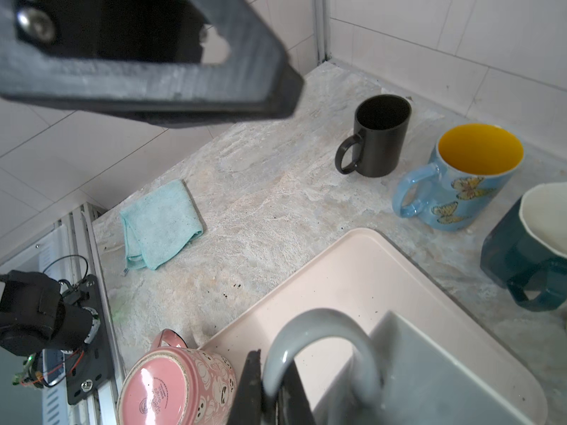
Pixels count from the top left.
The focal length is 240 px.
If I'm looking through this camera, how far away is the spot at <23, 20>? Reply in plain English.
Looks like 6.0 cm.
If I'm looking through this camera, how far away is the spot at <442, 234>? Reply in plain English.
Looks like 36.7 cm.
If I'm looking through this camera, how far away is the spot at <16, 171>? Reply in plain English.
Looks like 45.8 cm.
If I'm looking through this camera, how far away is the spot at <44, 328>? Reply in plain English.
Looks like 29.2 cm.
